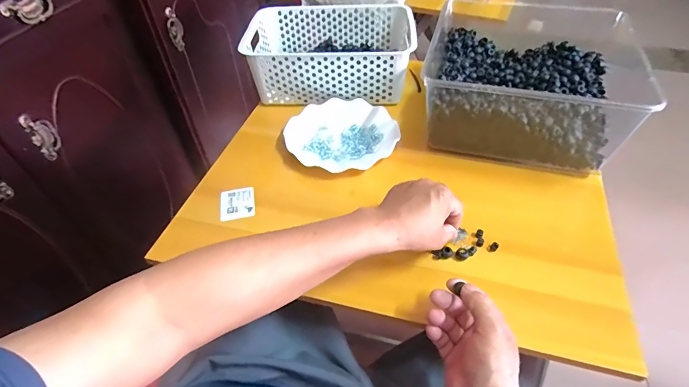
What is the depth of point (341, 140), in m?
0.655
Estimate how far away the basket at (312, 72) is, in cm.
76.1
